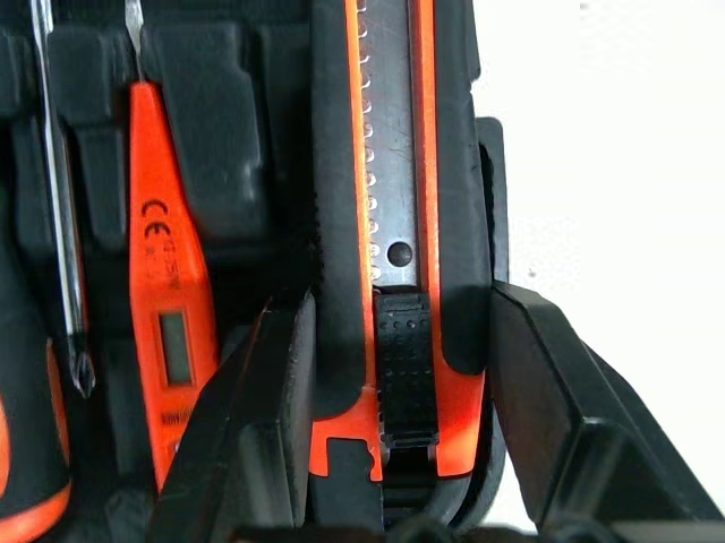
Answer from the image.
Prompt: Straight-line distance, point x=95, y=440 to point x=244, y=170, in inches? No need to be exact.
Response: approx 3 inches

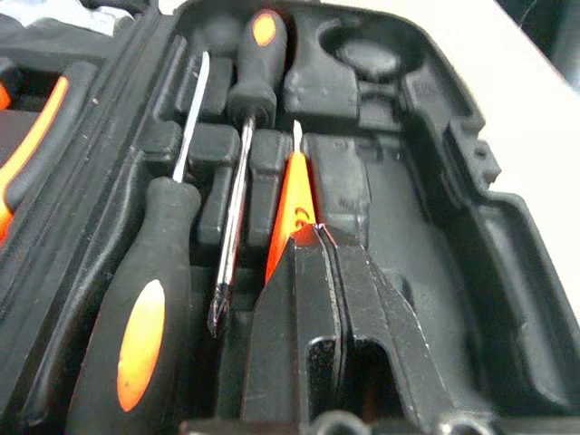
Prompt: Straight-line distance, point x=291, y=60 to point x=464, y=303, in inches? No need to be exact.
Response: approx 5 inches

